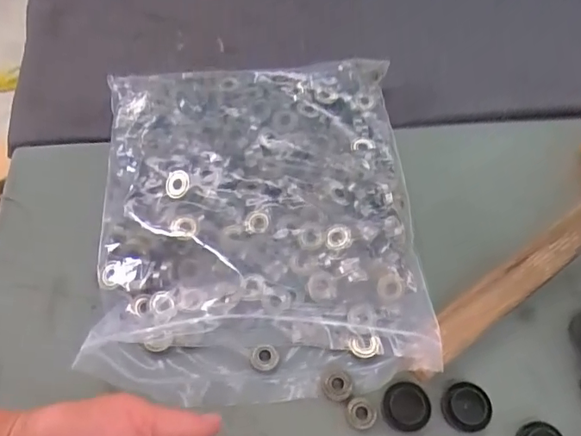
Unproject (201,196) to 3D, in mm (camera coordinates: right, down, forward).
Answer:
(-64, -15, 362)

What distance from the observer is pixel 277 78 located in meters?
0.44

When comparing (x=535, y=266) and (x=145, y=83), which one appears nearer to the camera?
(x=535, y=266)

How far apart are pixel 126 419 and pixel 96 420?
0.046 feet

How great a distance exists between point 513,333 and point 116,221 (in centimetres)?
30.8

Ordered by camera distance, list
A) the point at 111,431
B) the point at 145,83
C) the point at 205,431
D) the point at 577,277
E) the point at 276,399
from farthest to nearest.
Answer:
the point at 145,83
the point at 577,277
the point at 276,399
the point at 205,431
the point at 111,431

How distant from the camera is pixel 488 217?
1.530 feet

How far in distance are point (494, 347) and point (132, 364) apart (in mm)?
260

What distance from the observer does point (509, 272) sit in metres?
0.36

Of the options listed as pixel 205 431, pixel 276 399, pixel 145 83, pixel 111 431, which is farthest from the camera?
pixel 145 83

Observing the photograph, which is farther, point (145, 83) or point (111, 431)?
point (145, 83)

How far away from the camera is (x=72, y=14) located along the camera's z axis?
1.957ft

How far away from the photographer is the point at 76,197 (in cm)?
58.1

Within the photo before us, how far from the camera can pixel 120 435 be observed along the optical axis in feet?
0.83

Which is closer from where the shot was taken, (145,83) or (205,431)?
(205,431)

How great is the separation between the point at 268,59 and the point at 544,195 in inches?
12.46

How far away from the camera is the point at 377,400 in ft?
1.12

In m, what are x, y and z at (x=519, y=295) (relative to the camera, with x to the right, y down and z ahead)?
(0.162, 0.055, 0.359)

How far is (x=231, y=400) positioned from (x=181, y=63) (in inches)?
13.81

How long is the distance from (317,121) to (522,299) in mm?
208

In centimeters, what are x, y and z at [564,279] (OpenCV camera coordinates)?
(21.1, 4.7, 38.9)

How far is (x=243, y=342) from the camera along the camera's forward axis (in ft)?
1.19

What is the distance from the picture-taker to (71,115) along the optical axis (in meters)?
0.51
